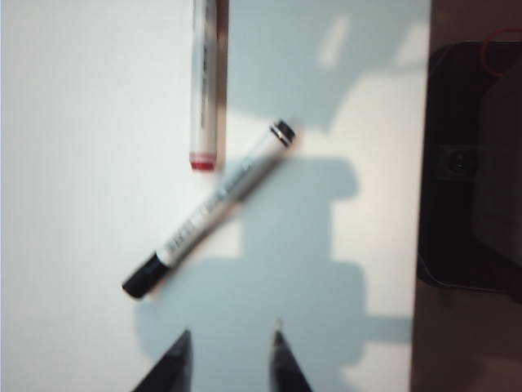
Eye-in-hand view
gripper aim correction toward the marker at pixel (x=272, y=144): 11 mm right, 1 mm up
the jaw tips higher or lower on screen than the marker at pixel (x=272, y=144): lower
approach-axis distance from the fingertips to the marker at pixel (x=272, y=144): 140 mm
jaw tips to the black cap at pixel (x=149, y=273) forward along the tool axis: 115 mm
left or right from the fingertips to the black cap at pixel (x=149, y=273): left
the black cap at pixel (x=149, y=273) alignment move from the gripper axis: 66 mm left, 76 mm down
